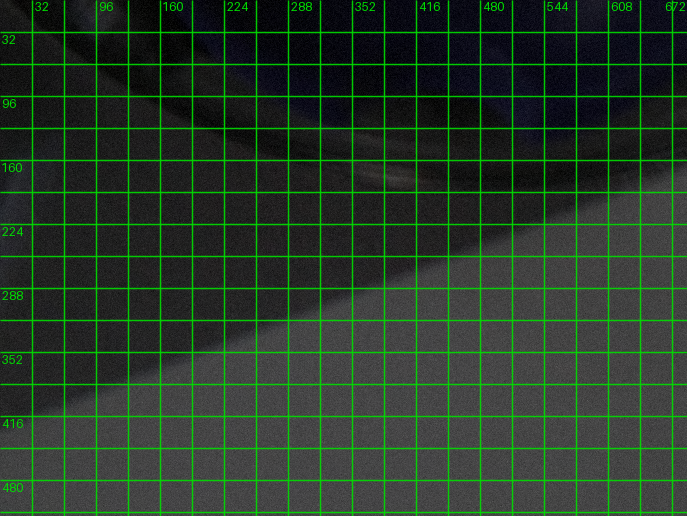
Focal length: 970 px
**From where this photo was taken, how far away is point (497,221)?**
Roughly 45.1 centimetres.

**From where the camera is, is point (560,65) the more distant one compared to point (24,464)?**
No.

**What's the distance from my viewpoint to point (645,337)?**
Roughly 37.1 centimetres.

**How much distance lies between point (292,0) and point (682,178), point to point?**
Roughly 34.5 centimetres.

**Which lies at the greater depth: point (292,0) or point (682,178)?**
Point (682,178).

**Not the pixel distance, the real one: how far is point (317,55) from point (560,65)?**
Roughly 2.2 centimetres.

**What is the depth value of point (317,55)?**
Roughly 9.0 centimetres.

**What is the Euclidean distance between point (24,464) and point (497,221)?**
Roughly 35.8 centimetres.

